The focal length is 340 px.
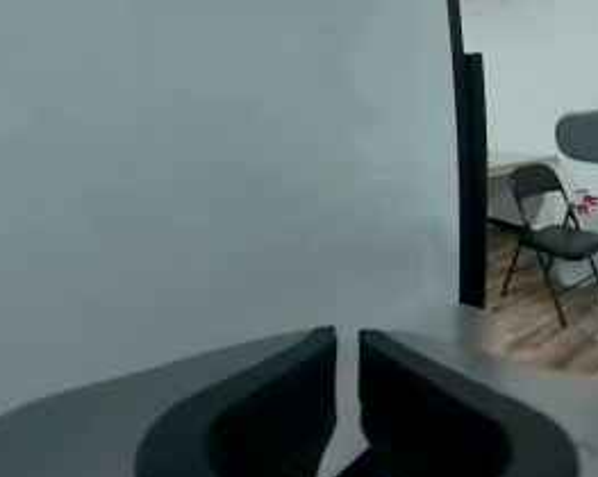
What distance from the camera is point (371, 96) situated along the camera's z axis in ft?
0.67

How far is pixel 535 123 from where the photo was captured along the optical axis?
2.30 meters

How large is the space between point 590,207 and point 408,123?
2377 mm

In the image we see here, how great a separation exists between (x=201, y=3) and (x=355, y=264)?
0.566 feet

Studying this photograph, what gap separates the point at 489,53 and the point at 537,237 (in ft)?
6.47

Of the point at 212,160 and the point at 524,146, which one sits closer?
the point at 212,160

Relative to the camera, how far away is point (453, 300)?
12.76 inches

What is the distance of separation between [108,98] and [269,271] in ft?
0.36

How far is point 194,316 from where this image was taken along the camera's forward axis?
159 millimetres

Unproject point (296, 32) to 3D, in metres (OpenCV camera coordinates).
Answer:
(-0.004, -0.108, 0.161)

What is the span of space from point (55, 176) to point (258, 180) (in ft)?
0.28

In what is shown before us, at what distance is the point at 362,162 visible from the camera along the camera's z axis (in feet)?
0.69

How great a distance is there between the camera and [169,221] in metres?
0.14

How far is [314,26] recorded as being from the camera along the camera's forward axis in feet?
0.55

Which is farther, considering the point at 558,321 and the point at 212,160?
the point at 558,321

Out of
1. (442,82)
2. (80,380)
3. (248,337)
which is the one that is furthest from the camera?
(442,82)

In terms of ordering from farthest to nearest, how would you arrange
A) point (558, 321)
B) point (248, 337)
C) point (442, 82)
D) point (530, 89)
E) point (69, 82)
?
point (530, 89), point (558, 321), point (442, 82), point (248, 337), point (69, 82)

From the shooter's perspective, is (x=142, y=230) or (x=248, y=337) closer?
(x=142, y=230)

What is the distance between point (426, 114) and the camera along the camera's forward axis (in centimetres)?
24.7

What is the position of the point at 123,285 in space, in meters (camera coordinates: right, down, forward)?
(-0.070, 0.020, 0.137)

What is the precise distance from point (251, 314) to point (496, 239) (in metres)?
3.02

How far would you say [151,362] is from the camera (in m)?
0.15

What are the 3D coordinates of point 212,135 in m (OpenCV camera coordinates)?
(-0.039, -0.044, 0.147)
